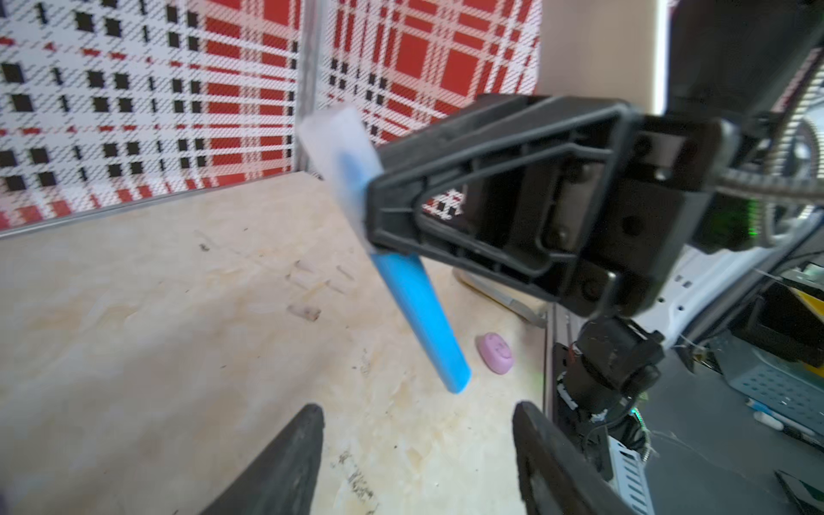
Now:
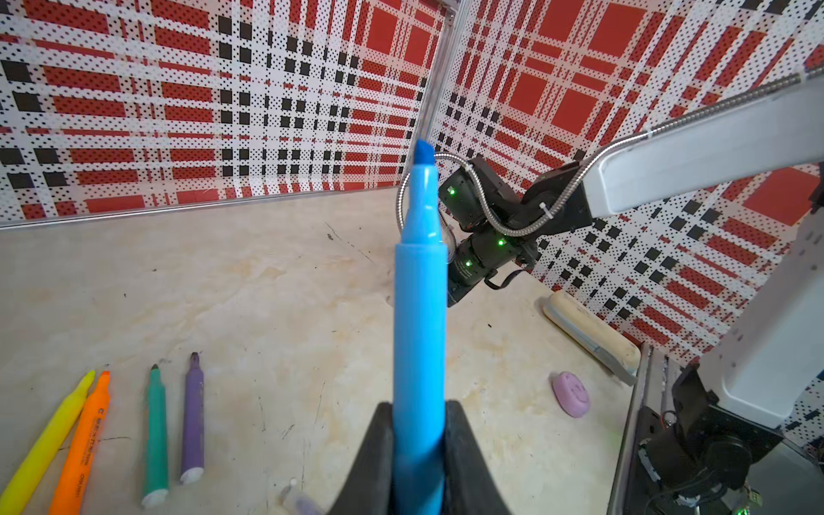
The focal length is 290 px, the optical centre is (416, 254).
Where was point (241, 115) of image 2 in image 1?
[14, 98]
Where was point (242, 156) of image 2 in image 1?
[37, 159]
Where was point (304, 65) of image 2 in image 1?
[110, 22]
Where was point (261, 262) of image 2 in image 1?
[97, 302]
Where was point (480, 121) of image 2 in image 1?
[368, 89]
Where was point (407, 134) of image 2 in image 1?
[288, 110]
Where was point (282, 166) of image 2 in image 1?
[115, 166]
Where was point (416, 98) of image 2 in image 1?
[290, 66]
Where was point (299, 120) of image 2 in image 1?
[125, 101]
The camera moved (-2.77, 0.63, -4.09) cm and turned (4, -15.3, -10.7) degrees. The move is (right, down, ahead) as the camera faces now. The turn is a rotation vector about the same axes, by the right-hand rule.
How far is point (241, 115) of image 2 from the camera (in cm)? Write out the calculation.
In image 1: (14, 98)
Lens distortion: small, but non-square pixels can throw off triangulation
Depth by eye ≈ 53.8 cm
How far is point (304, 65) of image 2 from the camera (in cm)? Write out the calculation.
In image 1: (110, 22)
Lens distortion: small, but non-square pixels can throw off triangulation
Depth by eye ≈ 56.3 cm
